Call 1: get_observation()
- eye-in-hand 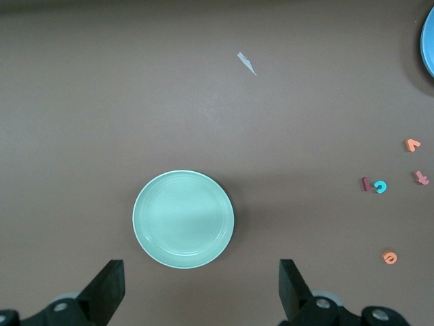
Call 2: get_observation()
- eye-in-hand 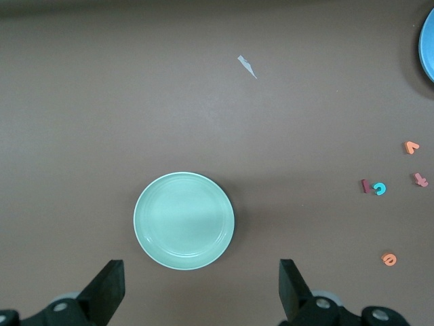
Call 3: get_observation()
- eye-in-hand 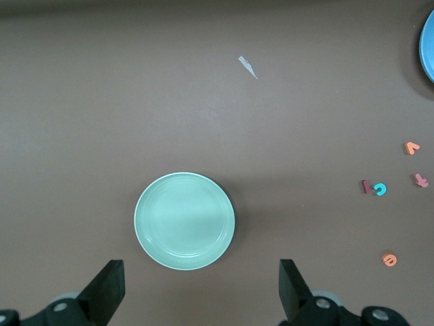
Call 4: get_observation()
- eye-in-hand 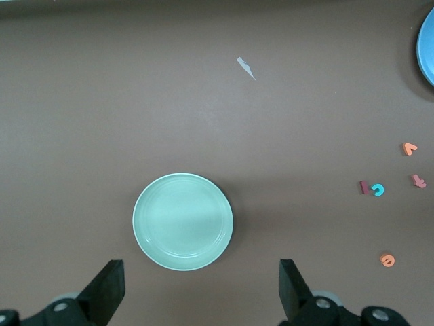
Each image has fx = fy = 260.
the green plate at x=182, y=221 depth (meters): 0.534
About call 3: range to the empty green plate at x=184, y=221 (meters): 0.533
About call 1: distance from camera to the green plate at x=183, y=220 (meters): 0.529
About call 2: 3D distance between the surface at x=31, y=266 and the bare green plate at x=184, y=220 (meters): 0.342
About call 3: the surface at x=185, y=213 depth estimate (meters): 0.532
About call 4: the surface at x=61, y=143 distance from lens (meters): 0.530
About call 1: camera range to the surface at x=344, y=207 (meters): 0.531
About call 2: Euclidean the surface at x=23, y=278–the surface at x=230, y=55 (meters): 0.632
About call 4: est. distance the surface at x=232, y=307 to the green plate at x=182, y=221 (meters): 0.213
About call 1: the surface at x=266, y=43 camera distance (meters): 0.505
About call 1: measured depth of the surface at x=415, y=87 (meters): 0.509
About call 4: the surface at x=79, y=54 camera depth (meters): 0.517
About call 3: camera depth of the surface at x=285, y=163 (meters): 0.529
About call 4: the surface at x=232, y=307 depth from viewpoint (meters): 0.554
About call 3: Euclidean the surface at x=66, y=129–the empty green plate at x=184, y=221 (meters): 0.302
